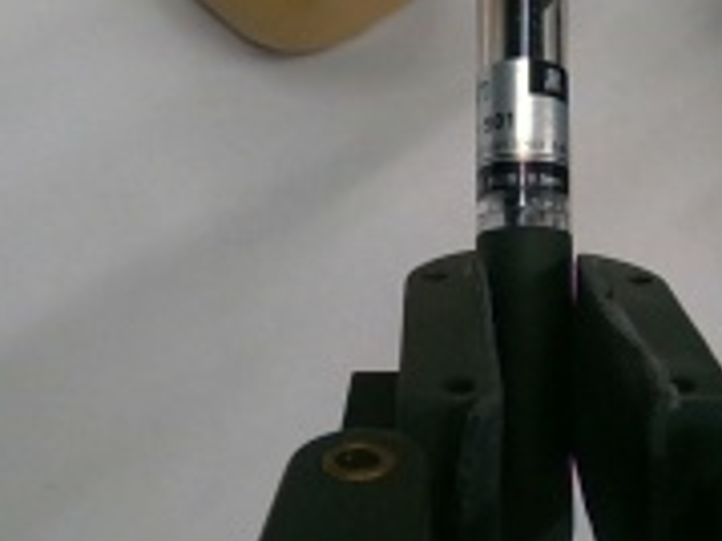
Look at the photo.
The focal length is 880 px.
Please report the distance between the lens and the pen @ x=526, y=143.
Roughly 97 millimeters.
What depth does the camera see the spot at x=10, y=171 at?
The depth is 203 millimeters.
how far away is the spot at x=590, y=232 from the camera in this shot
Its depth is about 243 millimeters.
